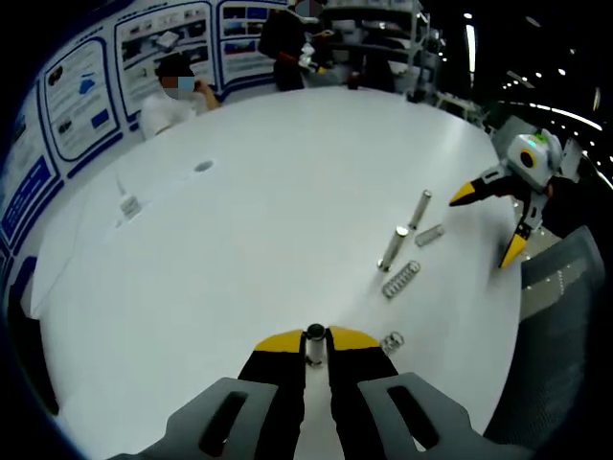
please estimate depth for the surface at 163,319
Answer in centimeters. 16.1
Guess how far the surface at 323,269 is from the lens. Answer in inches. 8.3
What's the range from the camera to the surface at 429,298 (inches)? 7.2
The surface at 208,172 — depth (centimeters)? 34.4
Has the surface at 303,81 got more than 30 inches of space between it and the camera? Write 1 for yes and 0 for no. 1
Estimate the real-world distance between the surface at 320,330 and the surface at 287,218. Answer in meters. 0.169
